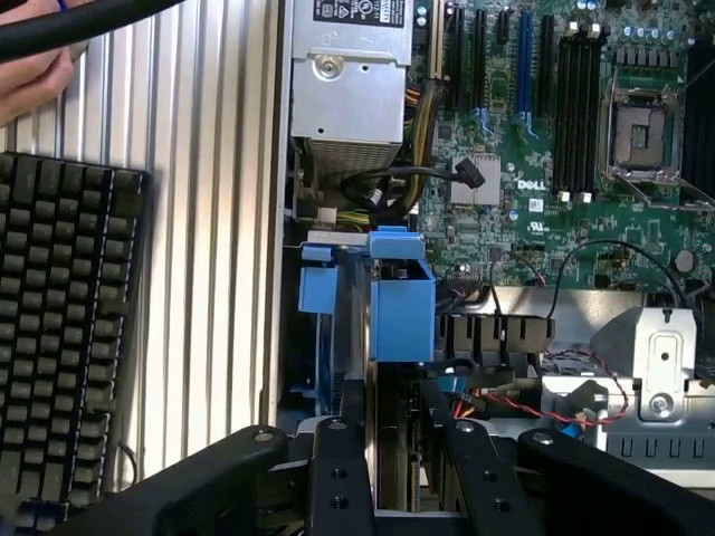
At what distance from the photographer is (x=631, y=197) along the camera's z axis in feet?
1.319

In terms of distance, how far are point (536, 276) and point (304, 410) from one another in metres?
0.243

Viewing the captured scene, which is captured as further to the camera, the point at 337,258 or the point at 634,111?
the point at 634,111

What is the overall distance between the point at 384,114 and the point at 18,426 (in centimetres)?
38.8

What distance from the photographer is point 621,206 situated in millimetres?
402

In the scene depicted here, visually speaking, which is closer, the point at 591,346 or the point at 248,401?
the point at 591,346

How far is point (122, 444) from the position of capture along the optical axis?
39.8 cm

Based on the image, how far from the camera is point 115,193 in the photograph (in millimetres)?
367

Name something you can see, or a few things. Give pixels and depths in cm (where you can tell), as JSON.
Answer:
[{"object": "keyboard", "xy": [57, 334], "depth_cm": 36.2}, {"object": "disk", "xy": [398, 303]}, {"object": "black cable", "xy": [66, 24]}]

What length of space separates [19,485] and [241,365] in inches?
8.00

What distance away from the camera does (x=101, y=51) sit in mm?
388

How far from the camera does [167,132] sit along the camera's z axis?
394 millimetres

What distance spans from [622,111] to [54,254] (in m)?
0.510

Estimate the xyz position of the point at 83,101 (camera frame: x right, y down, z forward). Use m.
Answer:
(-0.244, -0.153, 0.388)

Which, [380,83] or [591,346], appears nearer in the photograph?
[380,83]

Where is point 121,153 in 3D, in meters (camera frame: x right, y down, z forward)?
(-0.212, -0.107, 0.391)

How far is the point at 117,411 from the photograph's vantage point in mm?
387

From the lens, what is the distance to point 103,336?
0.364m
